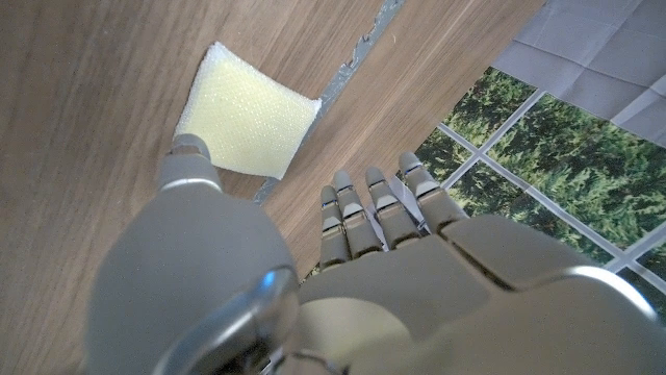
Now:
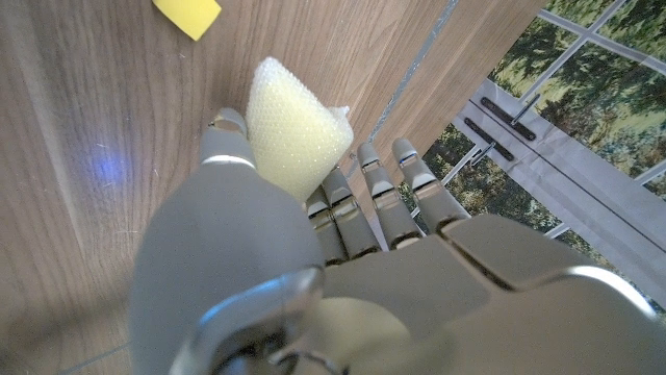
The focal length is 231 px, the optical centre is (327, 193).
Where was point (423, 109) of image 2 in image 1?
[320, 198]
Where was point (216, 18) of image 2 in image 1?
out of view
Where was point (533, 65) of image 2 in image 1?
[435, 172]
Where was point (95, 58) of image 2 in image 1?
out of view
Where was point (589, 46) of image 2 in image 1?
[481, 165]
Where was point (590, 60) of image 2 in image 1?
[483, 179]
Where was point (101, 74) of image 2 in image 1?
out of view
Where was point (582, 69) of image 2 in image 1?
[477, 185]
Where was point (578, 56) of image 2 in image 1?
[472, 172]
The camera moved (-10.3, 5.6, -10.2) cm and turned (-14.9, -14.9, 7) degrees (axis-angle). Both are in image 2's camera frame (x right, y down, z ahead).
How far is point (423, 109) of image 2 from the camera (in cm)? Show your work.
In image 1: (320, 198)
Lens distortion: small, but non-square pixels can throw off triangulation
Estimated depth ≈ 42.5 cm
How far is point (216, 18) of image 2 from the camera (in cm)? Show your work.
In image 1: out of view, so can't triangulate
Estimated depth ≈ 16.5 cm
